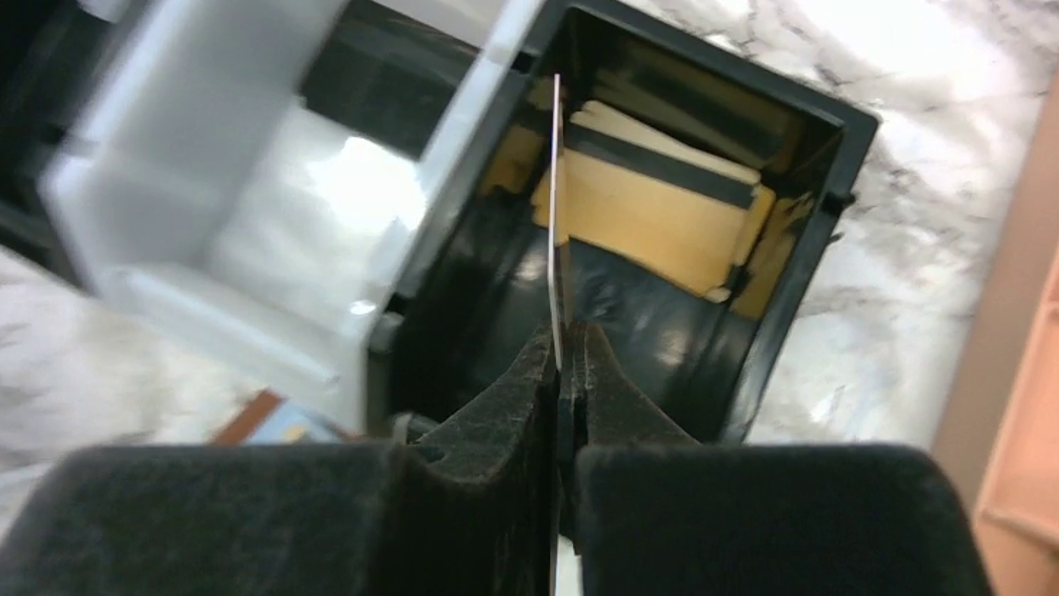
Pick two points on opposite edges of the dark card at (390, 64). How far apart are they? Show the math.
Actual span ≈ 5.8 cm
Opposite edges: (357, 132), (414, 18)
Span in the image = √((414 - 357)² + (132 - 18)²) = 127 px
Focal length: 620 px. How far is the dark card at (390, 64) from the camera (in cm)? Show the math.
Distance = focal length · actual span / span in the image = 620 · 5.8 / 127 = 28.3 cm
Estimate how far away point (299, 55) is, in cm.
27.5
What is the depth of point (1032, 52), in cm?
28.5
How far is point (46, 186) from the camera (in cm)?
20.3
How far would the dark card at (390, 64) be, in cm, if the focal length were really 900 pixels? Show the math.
Distance = focal length · actual span / span in the image = 900 · 5.8 / 127 = 41.1 cm
